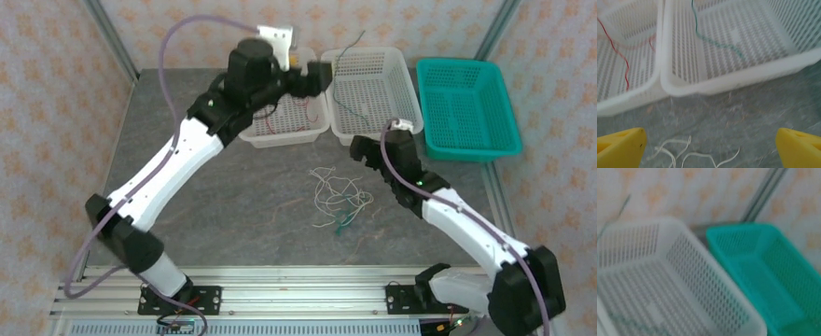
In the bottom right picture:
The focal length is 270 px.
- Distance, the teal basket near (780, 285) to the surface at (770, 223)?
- 186 millimeters.
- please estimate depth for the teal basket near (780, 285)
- 759 millimeters.
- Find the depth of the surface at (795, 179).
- 713 millimeters.
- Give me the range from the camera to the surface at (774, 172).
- 732 millimeters.
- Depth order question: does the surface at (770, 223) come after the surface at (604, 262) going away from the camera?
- Yes.
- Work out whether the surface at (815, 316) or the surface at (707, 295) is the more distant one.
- The surface at (815, 316).
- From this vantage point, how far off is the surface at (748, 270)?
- 763 millimeters.
